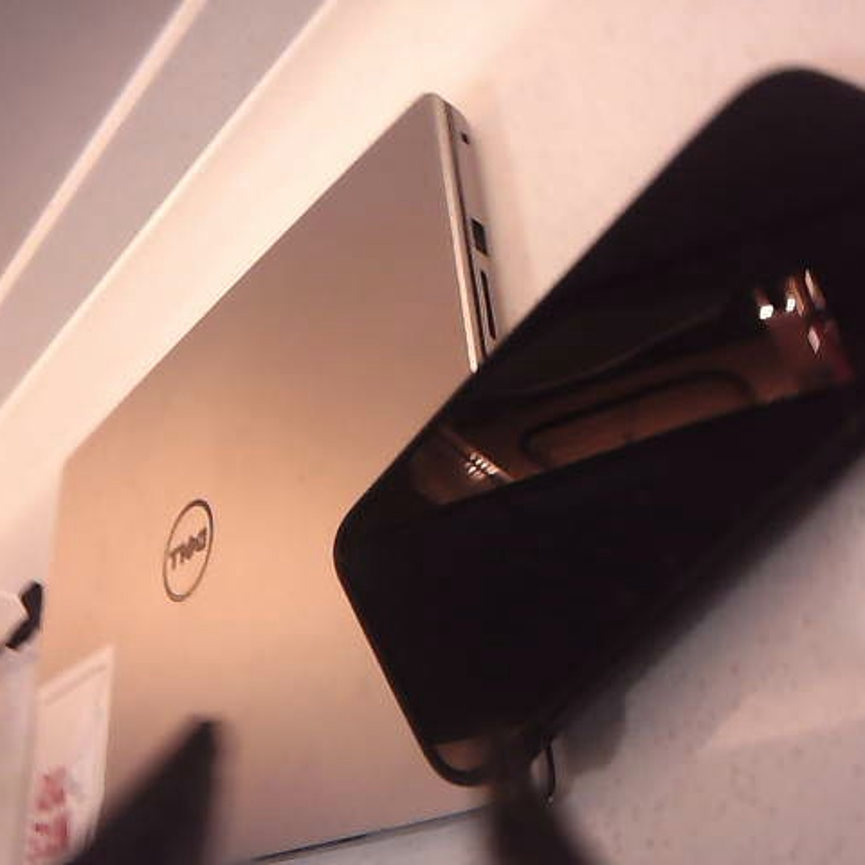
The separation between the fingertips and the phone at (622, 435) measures 0.11 metres.
